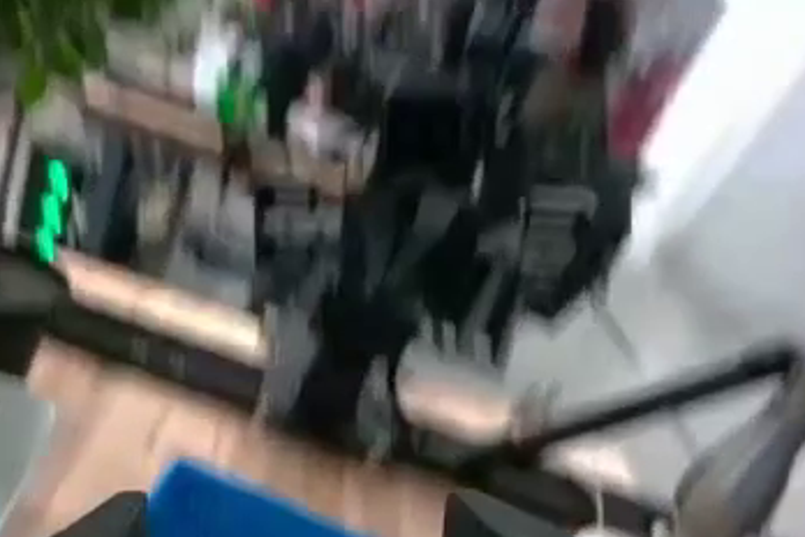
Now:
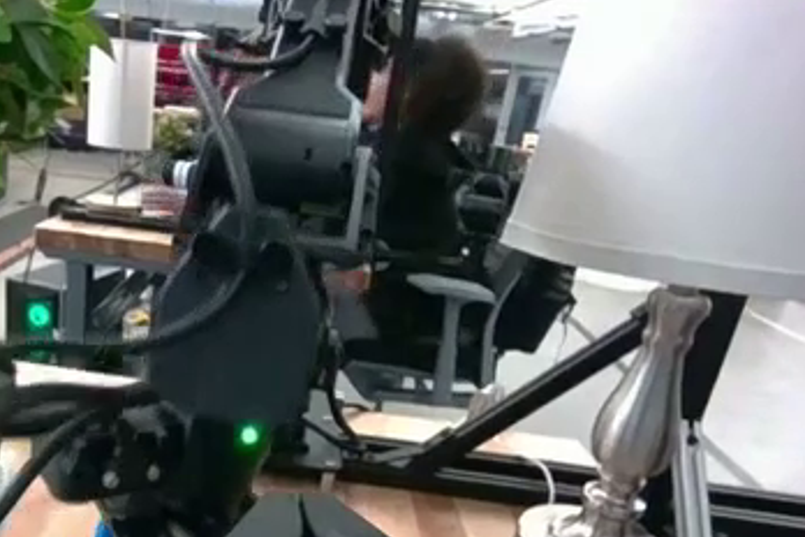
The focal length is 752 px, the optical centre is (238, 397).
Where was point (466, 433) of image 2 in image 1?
[526, 443]
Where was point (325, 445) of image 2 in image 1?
[376, 420]
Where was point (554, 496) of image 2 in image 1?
[601, 525]
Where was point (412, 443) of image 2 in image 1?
[466, 442]
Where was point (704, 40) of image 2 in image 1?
out of view
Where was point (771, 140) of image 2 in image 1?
out of view
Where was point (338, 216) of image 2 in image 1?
moved
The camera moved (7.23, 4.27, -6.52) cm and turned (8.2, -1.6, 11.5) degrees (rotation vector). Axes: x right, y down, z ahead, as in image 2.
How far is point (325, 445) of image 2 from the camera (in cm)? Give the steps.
In image 1: (376, 420)
Lens distortion: small
Without the rotation = (376, 420) rotated by (-8.2, 1.6, -11.5) degrees = (412, 498)
Disparity in x = 412 - 325 = 87 px
Pixels from centre = 412 - 238 = 174 px
Depth = (focal length * move right - pixels from centre * move ahead) / disparity = (752 * 7.23 - 174 * (-6.52)) / 87 = (5436.96 - (-1134.48)) / 87 = 6571.44 / 87 = 75.5 cm
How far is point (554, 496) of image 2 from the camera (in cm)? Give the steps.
In image 1: (601, 525)
Lens distortion: small
Without the rotation = (601, 525) rotated by (-8.2, 1.6, -11.5) degrees = (668, 559)
Disparity in x = 668 - 554 = 114 px
Pixels from centre = 668 - 238 = 430 px
Depth = (focal length * move right - pixels from centre * move ahead) / disparity = (752 * 7.23 - 430 * (-6.52)) / 114 = (5436.96 - (-2803.6)) / 114 = 8240.56 / 114 = 72.3 cm
